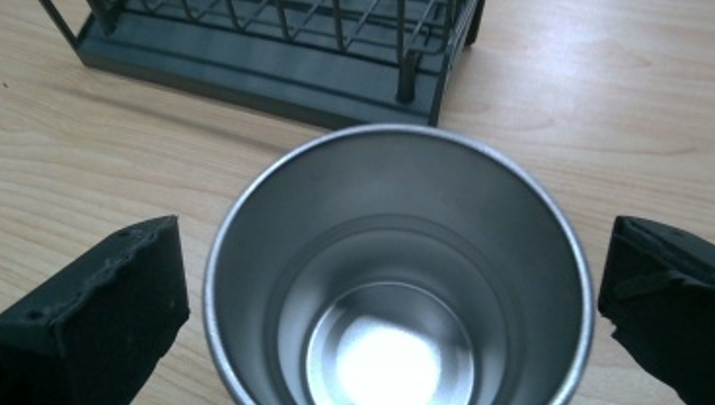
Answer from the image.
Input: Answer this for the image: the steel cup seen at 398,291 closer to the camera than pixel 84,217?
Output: yes
